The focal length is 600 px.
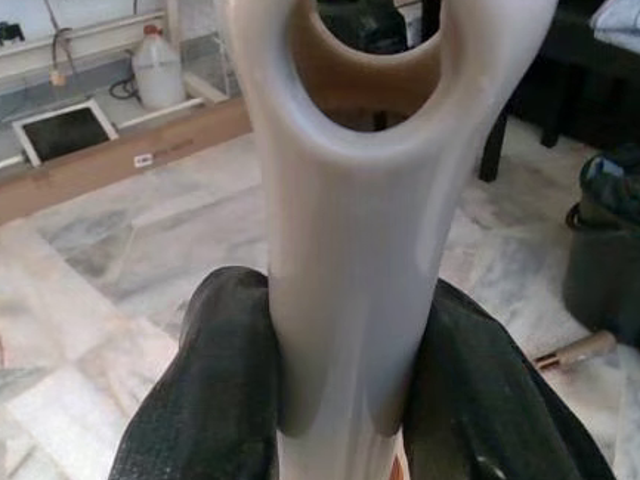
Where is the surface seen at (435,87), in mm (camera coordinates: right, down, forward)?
(12, -16, 66)

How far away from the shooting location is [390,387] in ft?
0.27

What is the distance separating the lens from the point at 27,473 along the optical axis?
2.958 feet

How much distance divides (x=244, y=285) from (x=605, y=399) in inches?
40.93

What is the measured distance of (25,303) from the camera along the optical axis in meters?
1.19

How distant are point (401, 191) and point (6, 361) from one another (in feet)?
3.92

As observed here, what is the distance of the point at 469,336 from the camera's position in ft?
0.25

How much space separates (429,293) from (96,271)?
1.29 meters

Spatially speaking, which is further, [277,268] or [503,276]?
[503,276]

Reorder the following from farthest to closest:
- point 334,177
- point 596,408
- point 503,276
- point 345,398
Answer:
point 503,276, point 596,408, point 345,398, point 334,177

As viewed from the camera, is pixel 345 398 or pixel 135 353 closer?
pixel 345 398

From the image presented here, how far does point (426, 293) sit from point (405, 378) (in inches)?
0.61

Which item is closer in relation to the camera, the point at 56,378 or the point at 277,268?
the point at 277,268

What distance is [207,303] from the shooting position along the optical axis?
0.08m

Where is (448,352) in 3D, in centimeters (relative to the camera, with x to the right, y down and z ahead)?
(1.6, 1.4, 7.5)

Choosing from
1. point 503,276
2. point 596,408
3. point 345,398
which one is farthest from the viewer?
point 503,276

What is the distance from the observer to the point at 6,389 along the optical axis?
1.03m

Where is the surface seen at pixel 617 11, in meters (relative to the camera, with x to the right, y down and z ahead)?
(0.490, -0.378, 1.033)

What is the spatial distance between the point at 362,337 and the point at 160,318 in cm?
113.1

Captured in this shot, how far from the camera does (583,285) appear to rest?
1.07 m

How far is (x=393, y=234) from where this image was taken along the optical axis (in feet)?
0.21

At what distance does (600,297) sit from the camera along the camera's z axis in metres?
1.04
